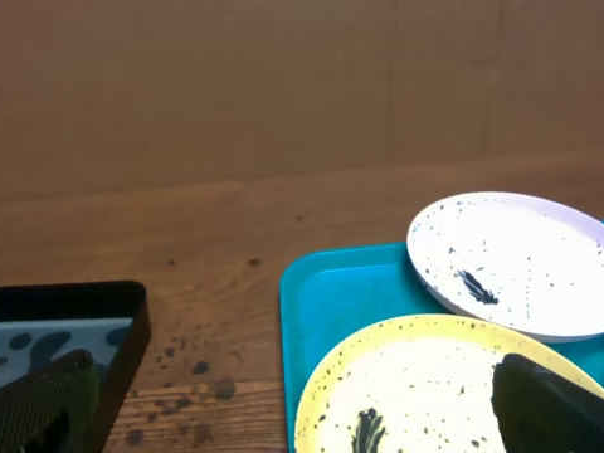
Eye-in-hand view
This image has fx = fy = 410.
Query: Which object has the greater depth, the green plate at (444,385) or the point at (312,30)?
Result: the point at (312,30)
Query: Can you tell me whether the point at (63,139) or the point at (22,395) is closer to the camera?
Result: the point at (22,395)
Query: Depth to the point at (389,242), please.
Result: about 436mm
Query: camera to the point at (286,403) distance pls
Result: about 265mm
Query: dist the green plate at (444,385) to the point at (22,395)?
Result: about 263mm
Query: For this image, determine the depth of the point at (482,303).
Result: about 329mm
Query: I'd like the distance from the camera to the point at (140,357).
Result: about 314mm
